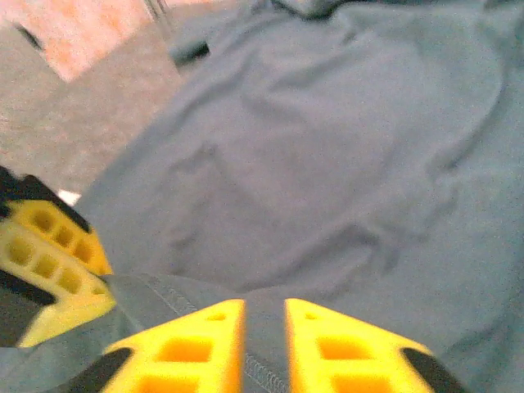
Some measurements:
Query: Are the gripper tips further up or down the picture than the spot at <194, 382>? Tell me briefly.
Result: In the picture, the gripper tips appear further up.
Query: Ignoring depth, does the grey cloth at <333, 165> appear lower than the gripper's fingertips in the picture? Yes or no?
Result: No.
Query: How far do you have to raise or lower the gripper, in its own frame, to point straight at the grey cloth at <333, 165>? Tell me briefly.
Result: Move 20 mm down.
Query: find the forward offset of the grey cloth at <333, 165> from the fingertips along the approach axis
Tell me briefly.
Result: 173 mm ahead.
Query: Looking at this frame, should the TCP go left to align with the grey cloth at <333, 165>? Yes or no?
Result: no
